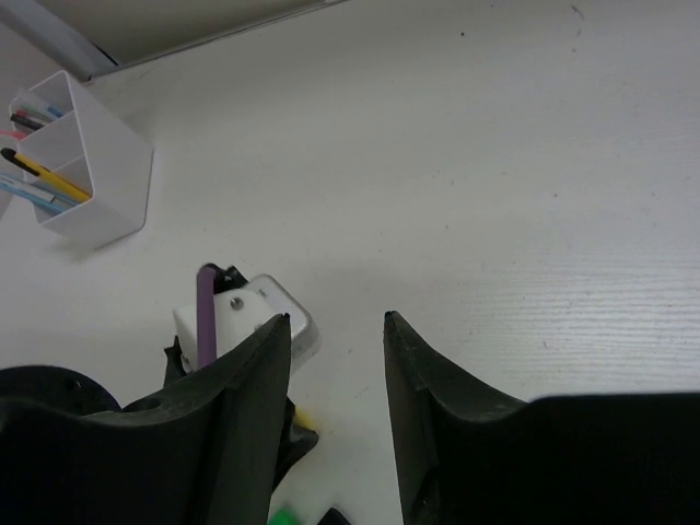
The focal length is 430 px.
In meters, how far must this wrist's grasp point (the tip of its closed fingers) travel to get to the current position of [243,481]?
0.07

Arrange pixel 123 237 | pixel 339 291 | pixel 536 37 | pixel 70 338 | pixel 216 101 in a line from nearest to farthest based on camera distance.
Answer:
pixel 339 291, pixel 536 37, pixel 70 338, pixel 123 237, pixel 216 101

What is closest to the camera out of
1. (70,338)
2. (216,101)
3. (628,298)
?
(628,298)

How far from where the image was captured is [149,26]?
73.6cm

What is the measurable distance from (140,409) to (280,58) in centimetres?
57.7

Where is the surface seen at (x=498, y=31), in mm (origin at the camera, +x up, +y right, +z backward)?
(237, 147, -432)

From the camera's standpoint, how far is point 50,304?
54.1 cm

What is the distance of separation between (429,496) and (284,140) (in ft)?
1.54

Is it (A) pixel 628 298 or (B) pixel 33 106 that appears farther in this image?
(B) pixel 33 106

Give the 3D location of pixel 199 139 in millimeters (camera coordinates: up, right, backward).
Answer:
(164, -198, -559)

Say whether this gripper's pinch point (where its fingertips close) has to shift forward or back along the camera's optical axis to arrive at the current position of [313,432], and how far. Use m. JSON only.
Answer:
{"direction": "forward", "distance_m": 0.168}

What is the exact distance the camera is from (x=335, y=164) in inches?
17.50

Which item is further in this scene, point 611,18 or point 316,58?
point 316,58

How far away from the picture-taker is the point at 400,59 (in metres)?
0.47

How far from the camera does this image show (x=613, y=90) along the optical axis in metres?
0.35

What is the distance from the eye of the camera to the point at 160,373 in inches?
16.59

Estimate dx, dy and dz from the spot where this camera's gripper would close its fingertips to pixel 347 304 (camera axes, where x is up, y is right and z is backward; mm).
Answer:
(-14, 1, -221)

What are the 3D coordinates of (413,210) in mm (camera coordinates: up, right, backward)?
(49, 55, -383)

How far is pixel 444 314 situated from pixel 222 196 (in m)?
0.30

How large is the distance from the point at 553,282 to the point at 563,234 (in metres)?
0.04

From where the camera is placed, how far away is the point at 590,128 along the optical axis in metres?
0.35

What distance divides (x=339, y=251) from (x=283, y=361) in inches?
10.61

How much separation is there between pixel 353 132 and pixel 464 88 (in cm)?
11.8

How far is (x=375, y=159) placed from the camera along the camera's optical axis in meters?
0.43

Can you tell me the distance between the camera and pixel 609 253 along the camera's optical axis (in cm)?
30.3

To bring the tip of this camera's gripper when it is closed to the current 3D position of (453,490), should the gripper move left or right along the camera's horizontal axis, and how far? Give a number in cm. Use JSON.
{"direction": "right", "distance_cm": 1.9}

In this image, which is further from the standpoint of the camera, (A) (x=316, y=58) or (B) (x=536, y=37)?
(A) (x=316, y=58)
